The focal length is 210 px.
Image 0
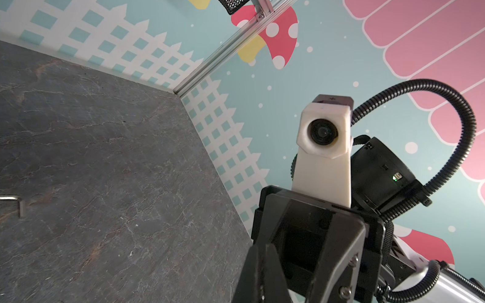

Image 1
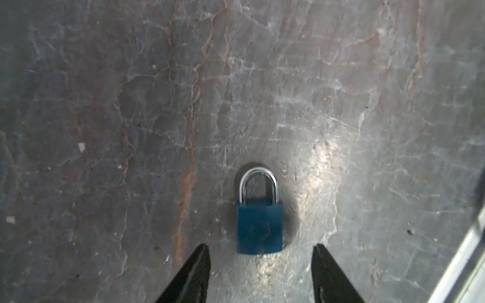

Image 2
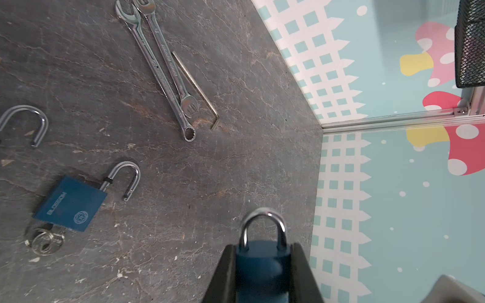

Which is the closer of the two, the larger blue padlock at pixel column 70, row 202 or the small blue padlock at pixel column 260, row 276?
small blue padlock
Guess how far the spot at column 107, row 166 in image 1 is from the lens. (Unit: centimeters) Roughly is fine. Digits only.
11
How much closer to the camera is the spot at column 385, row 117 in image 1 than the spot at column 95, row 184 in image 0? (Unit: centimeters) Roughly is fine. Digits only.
28
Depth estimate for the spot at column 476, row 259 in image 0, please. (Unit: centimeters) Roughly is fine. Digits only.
49
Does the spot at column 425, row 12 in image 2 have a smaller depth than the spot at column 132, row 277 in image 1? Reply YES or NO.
NO
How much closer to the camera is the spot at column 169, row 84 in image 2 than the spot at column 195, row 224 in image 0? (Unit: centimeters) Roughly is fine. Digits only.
25
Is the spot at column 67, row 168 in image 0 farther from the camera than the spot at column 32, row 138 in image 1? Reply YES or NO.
YES
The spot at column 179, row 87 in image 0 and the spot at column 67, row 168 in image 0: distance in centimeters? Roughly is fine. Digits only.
51
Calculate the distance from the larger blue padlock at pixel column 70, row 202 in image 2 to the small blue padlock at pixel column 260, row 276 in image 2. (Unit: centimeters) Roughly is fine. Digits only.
19
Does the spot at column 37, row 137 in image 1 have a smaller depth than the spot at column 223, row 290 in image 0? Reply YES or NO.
YES
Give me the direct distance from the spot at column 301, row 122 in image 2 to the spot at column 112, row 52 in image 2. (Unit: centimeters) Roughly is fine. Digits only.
50
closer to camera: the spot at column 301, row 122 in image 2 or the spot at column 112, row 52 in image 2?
spot at column 112, row 52 in image 2
